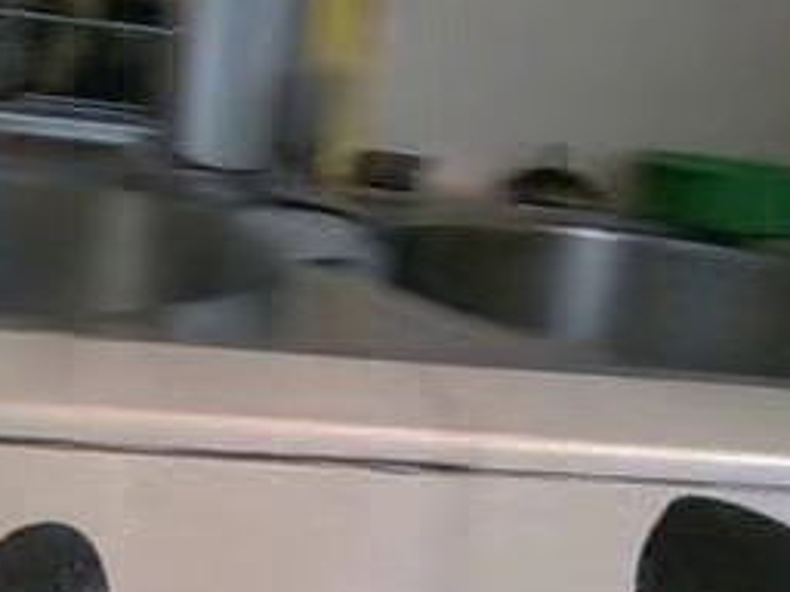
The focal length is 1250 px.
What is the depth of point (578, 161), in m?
0.924
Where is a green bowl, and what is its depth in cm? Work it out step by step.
Position in the image: (732, 198)
Edge pixels: (726, 245), (735, 159)
Span in pixels = √((735 − 726)² + (245 − 159)²) = 86 px
True span ≈ 5.7 cm
Distance = focal length × true span / span in pixels = 1250 × 5.7 / 86 = 82.8 cm
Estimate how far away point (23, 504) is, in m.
0.332
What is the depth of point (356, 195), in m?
0.832
